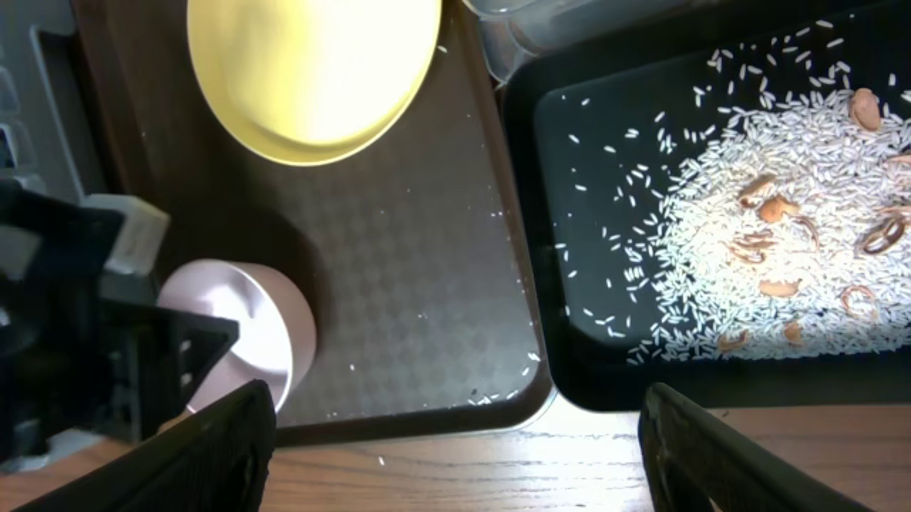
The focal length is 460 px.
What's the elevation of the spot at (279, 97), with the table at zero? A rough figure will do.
Approximately 0 cm.
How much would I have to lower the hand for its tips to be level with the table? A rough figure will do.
Approximately 19 cm.
